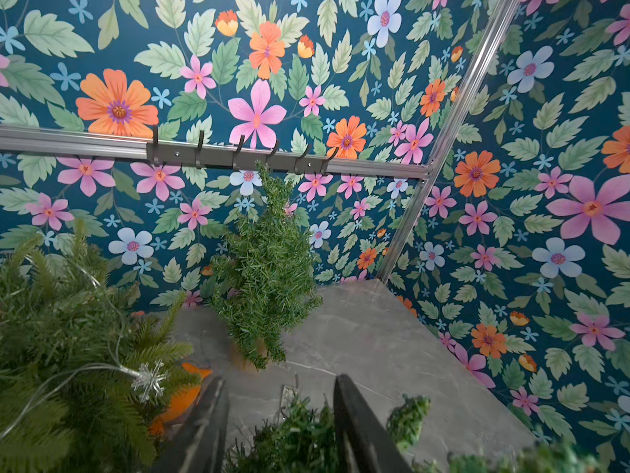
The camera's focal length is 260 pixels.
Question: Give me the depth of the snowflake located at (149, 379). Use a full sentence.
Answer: From the viewpoint of this photo, the snowflake located at (149, 379) is 20.8cm away.

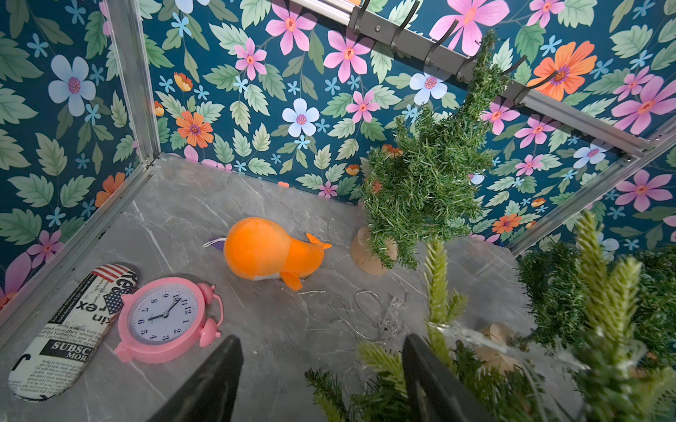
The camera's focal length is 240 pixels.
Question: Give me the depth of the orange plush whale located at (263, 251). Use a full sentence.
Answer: From the viewpoint of this photo, the orange plush whale located at (263, 251) is 40.4cm away.

